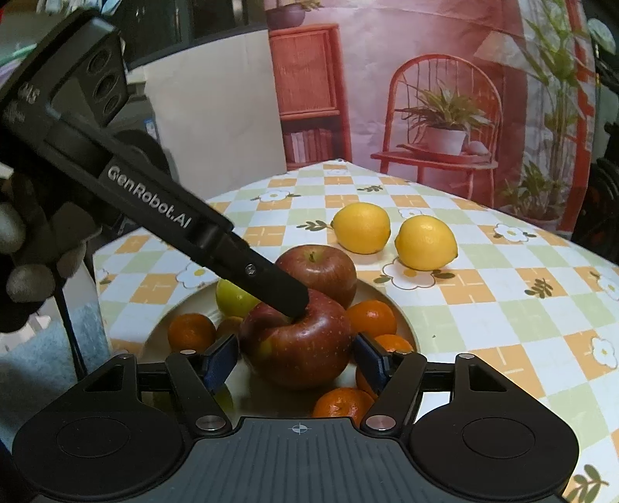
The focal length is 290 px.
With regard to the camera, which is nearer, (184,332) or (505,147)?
(184,332)

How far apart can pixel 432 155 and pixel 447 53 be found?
13.82 inches

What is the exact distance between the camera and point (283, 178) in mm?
578

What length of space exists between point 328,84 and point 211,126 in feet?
2.025

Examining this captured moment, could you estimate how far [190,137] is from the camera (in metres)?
1.152

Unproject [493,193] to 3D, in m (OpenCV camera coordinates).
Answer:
(0.698, -0.274, 0.823)

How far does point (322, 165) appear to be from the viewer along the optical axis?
641 mm

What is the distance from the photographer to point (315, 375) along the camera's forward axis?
13.1 cm

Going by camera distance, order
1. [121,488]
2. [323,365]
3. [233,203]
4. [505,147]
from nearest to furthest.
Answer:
[121,488]
[323,365]
[233,203]
[505,147]

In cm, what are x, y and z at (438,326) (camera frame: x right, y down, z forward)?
(11.8, 4.6, 21.6)

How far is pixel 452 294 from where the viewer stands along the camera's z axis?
0.245m

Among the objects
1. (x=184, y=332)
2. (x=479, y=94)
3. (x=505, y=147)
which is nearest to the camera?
(x=184, y=332)

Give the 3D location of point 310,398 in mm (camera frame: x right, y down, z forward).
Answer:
(9, 83, 174)

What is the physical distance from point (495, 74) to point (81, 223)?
1058 millimetres

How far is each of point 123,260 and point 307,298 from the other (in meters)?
0.348

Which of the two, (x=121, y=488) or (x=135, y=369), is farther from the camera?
(x=135, y=369)

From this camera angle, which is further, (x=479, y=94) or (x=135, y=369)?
(x=479, y=94)

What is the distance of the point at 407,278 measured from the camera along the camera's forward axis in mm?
273

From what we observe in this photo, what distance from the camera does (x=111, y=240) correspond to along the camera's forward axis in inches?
34.37

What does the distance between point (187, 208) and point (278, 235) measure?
28.2 centimetres

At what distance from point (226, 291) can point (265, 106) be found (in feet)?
3.514

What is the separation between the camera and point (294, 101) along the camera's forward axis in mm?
767

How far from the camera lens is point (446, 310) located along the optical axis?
23.0 cm
